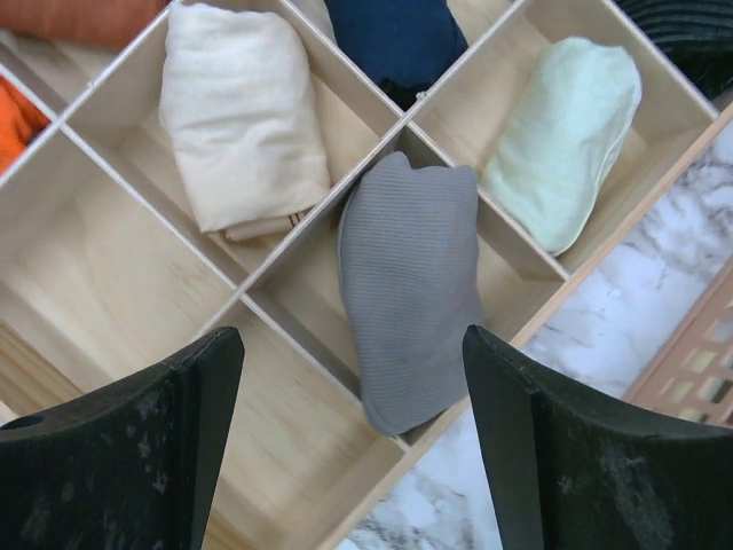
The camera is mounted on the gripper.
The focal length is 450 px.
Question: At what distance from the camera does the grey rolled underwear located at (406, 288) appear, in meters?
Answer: approx. 0.207 meters

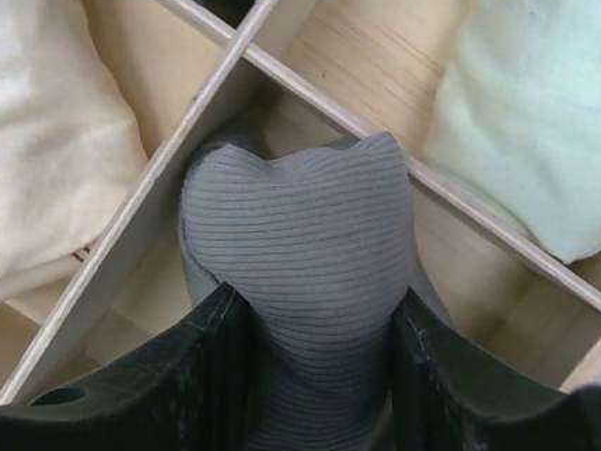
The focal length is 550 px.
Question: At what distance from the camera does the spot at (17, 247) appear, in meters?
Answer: approx. 0.138 meters

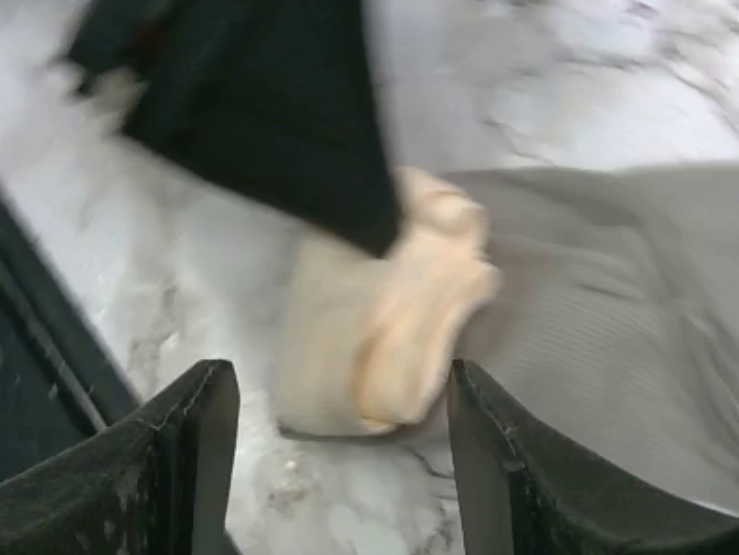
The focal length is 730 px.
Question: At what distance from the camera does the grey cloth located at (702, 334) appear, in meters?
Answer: approx. 0.217 meters

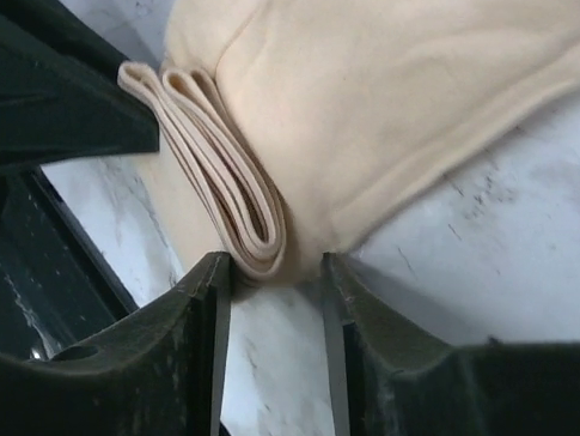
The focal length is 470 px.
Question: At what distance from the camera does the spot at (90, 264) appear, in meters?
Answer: approx. 0.252 meters

